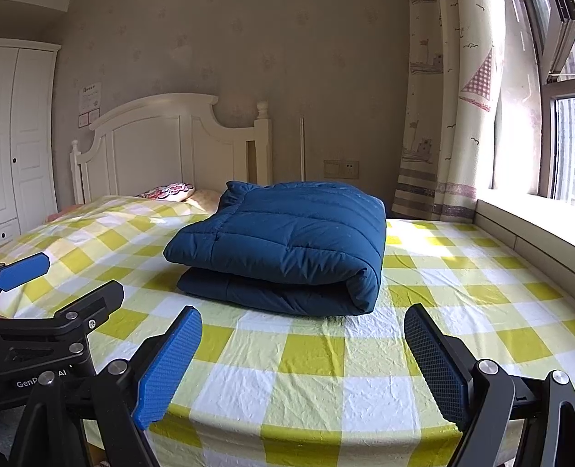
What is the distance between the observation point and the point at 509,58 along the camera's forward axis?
62.3 centimetres

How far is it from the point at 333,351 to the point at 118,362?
20.9 centimetres

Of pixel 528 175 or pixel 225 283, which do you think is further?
pixel 528 175

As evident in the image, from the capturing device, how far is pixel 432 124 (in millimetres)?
915

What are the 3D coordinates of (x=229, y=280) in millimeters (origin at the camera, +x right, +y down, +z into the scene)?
(-68, 54, 321)

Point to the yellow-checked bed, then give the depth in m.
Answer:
(325, 372), 0.218 m

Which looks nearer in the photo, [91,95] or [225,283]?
[225,283]

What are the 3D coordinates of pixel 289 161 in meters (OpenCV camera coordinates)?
(0.007, -0.364, 1.405)

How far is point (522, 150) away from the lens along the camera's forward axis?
0.718 meters

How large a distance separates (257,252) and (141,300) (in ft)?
0.606

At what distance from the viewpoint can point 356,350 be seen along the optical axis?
241mm

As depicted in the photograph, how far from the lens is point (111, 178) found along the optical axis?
1.615 meters

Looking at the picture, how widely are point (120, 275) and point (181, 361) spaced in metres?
0.396

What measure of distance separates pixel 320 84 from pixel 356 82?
0.180 meters

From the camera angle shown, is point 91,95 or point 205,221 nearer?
point 205,221

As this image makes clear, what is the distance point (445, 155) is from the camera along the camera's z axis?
2.117 feet

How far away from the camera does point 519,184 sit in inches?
29.83

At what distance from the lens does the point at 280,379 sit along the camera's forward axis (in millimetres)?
213
